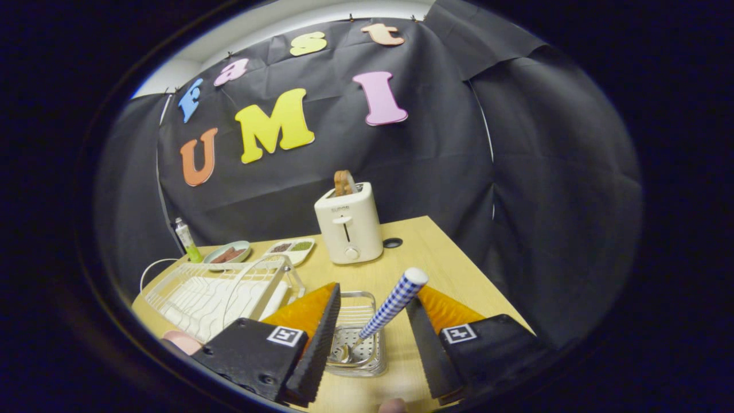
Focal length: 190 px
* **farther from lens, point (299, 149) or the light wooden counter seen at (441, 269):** point (299, 149)
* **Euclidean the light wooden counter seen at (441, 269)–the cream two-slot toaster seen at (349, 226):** 20.1 centimetres
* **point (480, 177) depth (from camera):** 67.4 centimetres
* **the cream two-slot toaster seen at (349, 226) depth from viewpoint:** 35.9 centimetres
